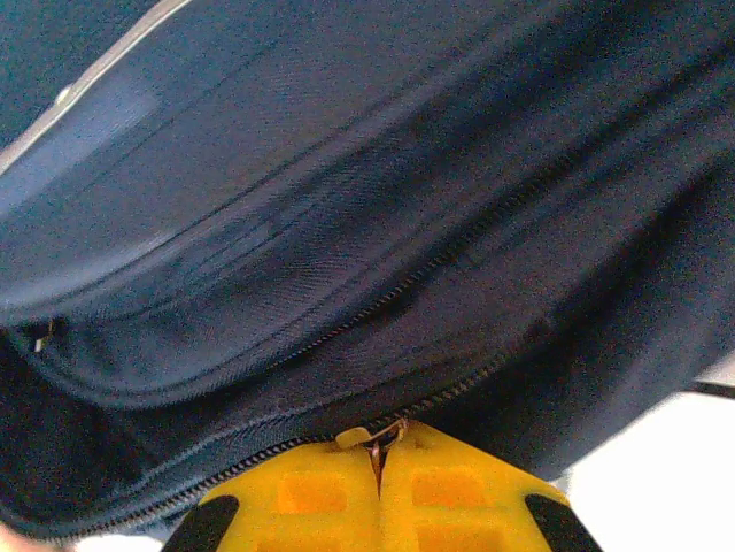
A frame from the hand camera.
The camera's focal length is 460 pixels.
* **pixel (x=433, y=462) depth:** 7 cm
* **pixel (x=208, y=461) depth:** 8 cm
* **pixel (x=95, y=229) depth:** 10 cm
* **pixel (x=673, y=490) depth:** 14 cm
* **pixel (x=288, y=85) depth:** 9 cm
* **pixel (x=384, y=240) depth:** 9 cm
